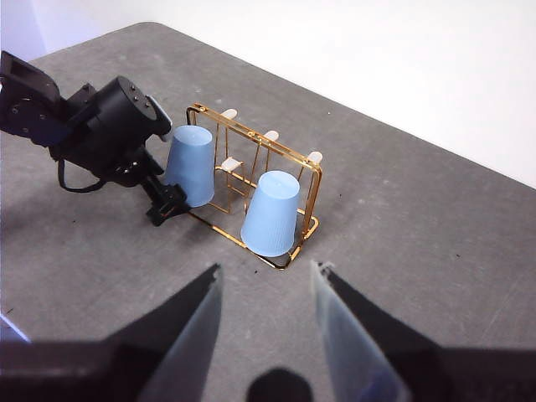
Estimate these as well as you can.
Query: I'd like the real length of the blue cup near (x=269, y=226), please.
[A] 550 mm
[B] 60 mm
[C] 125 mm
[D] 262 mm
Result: [C] 125 mm
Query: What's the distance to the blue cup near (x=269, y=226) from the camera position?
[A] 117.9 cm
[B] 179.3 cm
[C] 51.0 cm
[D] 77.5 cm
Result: [C] 51.0 cm
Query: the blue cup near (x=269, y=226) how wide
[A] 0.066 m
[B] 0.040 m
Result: [A] 0.066 m
